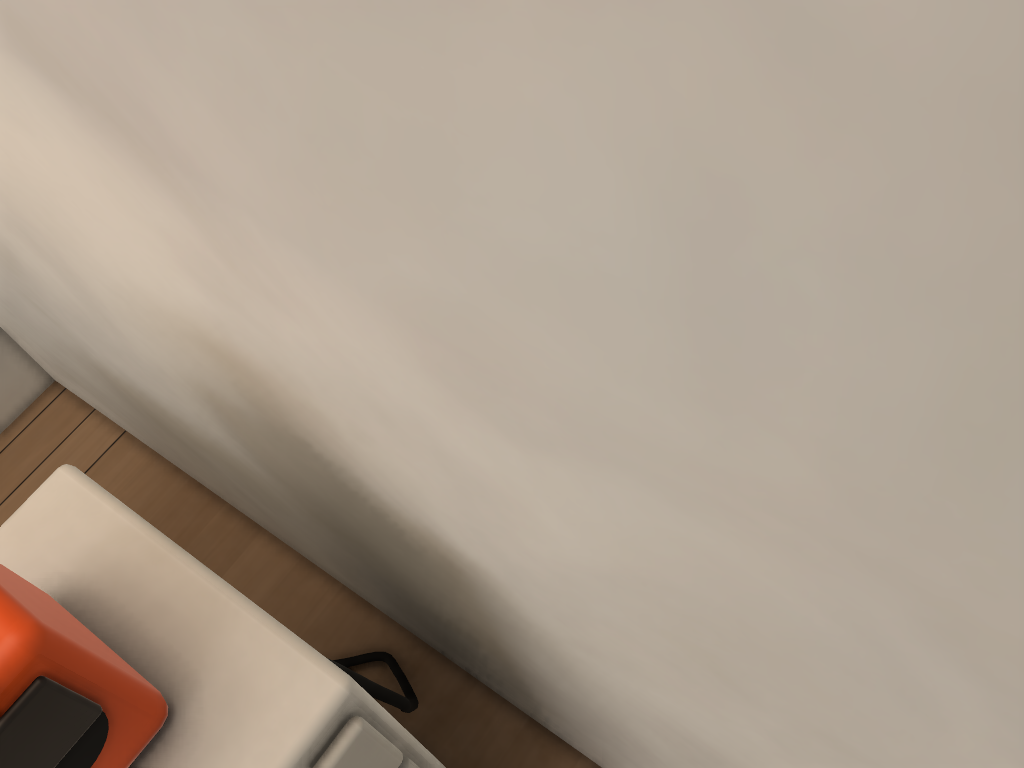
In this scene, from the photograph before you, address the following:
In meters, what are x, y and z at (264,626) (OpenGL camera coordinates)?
(-0.274, -0.268, -1.087)

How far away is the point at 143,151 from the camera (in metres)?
0.76

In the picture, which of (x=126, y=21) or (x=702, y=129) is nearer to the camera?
(x=702, y=129)

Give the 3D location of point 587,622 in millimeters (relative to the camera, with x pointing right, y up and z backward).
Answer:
(81, -256, -1053)

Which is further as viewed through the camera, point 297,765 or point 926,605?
point 297,765

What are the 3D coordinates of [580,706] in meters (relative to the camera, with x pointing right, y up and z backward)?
(0.105, -0.493, -1.501)

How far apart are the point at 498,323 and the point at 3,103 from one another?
1.915 ft

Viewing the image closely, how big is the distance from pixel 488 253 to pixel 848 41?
0.890 ft

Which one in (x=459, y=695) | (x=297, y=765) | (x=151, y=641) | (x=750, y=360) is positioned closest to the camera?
(x=750, y=360)

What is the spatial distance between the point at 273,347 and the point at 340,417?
0.345 feet

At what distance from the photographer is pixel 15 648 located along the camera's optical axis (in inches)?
32.48

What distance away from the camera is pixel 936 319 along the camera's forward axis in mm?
358

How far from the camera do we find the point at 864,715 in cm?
73.8

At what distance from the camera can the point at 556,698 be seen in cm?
158.5

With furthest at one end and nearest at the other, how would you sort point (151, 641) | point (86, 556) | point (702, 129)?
point (86, 556), point (151, 641), point (702, 129)

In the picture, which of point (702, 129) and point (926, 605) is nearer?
point (702, 129)

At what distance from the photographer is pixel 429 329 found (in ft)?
2.22

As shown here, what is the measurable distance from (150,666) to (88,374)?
46.62 inches

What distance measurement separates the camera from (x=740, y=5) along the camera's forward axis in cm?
30.4

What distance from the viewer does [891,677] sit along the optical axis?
64.8cm

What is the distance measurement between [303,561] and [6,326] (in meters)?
0.93

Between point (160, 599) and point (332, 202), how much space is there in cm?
69.3

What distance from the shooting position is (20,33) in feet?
2.37
